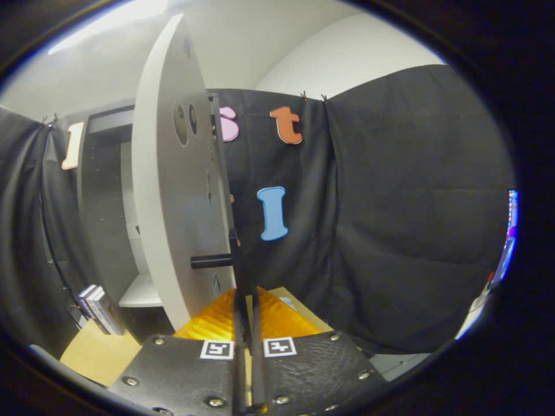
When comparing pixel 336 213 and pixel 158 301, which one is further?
pixel 336 213

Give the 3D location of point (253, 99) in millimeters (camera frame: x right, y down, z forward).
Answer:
(-113, -763, 970)

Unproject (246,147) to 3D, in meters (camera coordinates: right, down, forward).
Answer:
(-0.157, -0.376, 0.968)

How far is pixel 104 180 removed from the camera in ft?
1.321

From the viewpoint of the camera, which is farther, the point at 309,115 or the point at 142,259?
the point at 309,115

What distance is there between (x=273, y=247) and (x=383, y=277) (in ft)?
2.230

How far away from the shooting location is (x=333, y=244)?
3.953 feet

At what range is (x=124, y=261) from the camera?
45.2cm

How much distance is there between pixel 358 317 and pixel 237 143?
145.3cm

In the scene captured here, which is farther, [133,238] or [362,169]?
[362,169]

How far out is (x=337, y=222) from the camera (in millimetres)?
1184

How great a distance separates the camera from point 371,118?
2.845 ft

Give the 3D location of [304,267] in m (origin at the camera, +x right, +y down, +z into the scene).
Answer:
(0.181, 0.430, 1.142)

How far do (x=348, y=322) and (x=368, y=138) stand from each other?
136.5 cm

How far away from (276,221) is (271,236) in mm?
97

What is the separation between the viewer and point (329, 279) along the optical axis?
4.065ft

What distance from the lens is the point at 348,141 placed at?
104.1 cm

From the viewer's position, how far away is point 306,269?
115.1cm

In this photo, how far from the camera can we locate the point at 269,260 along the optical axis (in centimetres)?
106.4

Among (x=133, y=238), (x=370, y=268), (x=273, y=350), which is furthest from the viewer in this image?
(x=370, y=268)

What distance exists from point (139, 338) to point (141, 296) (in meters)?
0.187

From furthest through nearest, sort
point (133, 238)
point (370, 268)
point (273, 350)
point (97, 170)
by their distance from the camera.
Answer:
point (370, 268)
point (133, 238)
point (97, 170)
point (273, 350)

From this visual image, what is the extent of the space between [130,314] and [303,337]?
60.9 cm
